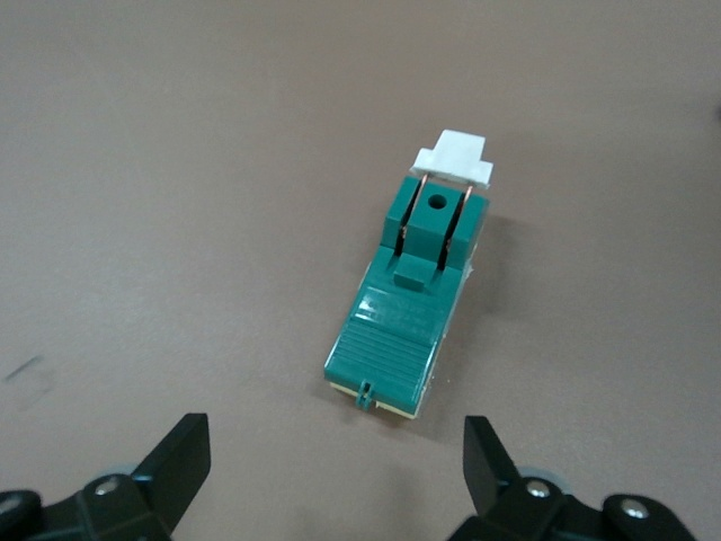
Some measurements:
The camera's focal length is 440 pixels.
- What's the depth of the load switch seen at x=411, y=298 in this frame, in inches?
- 7.9 inches.
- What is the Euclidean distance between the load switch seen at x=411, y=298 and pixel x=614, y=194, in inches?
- 6.1 inches.
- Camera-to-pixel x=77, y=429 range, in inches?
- 8.4 inches.
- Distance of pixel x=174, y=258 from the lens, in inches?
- 10.2 inches.
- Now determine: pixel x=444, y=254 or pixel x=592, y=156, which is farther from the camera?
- Pixel x=592, y=156.
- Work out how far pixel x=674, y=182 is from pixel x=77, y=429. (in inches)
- 14.2 inches.
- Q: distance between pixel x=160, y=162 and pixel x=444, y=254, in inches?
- 8.3 inches.
